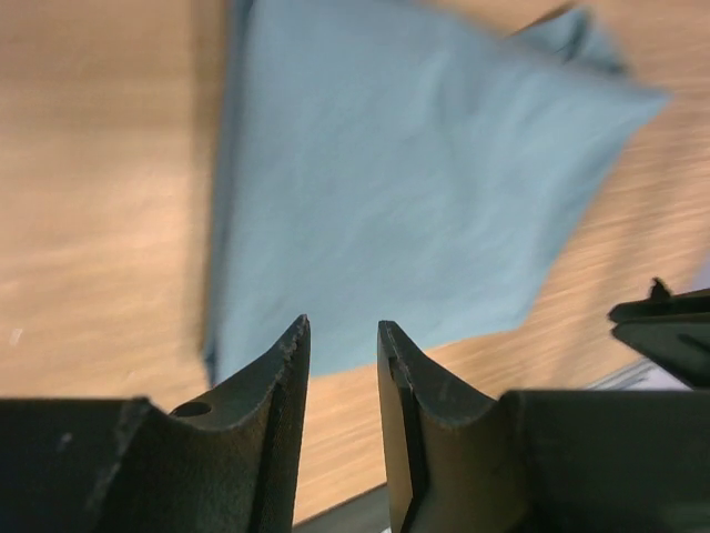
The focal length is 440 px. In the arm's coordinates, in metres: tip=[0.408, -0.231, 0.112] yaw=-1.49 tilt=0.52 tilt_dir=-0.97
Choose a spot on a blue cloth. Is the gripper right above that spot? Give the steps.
Blue cloth: pixel (415, 158)
Spot straight below the gripper: (258, 198)
Gap right in the picture ≈ 0.095 m
Gap up in the picture ≈ 0.005 m
Picture right, in the arm's axes = (cos(yaw), sin(yaw)) = (cos(-1.49), sin(-1.49)) = (0.081, -0.997)
Picture up, in the arm's axes = (-sin(yaw), cos(yaw)) = (0.997, 0.081)
Move = gap right · picture right + gap up · picture up = 0.095 · (0.081, -0.997) + 0.005 · (0.997, 0.081) = (0.013, -0.094) m
New position = tip + move = (0.408, -0.231) + (0.013, -0.094) = (0.421, -0.325) m
Length of the move = √(0.013² + (-0.094)²) = 0.095 m
Lined up (within 0.02 m)? 0.095 ≥ 0.02, so no
